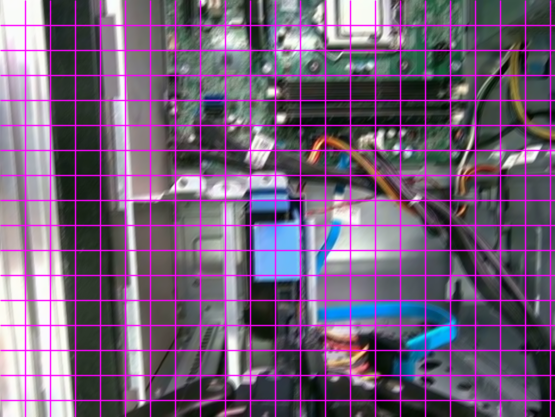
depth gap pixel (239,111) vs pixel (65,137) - 0.16 metres
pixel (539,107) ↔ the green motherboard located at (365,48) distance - 0.17 metres
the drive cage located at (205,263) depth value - 0.31 metres
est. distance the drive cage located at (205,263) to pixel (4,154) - 0.20 metres
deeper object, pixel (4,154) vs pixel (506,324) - pixel (4,154)
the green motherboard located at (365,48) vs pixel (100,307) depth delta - 0.15 metres
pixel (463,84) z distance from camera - 0.28 metres
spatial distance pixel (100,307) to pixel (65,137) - 0.07 metres
